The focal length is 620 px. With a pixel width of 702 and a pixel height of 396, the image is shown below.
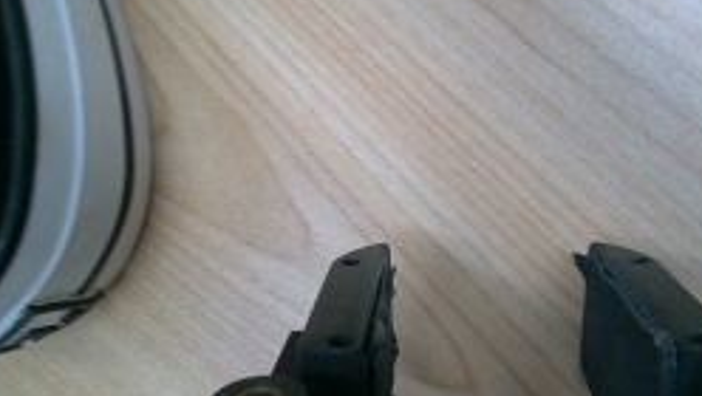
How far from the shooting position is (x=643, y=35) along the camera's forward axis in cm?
10.5

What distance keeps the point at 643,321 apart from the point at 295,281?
6.8 centimetres

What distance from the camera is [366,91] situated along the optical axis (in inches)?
4.59

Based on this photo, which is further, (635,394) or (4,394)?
(4,394)

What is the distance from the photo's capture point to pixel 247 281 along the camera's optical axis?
0.121 meters

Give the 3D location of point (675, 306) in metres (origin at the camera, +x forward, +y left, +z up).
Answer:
(0.069, -0.039, -0.013)

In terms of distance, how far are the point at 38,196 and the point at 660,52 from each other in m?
0.103

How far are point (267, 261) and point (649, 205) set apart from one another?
0.235 feet

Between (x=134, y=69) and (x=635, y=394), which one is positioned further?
(x=134, y=69)

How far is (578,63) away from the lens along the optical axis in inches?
4.23

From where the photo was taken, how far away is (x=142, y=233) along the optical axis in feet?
0.415

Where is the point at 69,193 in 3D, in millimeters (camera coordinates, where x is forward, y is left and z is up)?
(101, 42, 0)

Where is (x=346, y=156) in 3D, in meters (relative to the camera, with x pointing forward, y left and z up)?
(0.117, 0.000, 0.007)

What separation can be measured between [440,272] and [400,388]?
2.3 cm

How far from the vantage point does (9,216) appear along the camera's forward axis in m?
0.094

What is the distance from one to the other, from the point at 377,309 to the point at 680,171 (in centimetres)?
6.3

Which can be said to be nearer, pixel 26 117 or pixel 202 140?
pixel 26 117

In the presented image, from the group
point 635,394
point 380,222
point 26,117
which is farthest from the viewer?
point 380,222

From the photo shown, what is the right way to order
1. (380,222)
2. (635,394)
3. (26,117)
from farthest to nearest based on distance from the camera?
(380,222), (26,117), (635,394)

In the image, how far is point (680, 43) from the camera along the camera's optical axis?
4.07 inches

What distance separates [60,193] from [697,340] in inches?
3.58

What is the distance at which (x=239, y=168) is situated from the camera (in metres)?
0.122

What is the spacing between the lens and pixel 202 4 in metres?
0.124
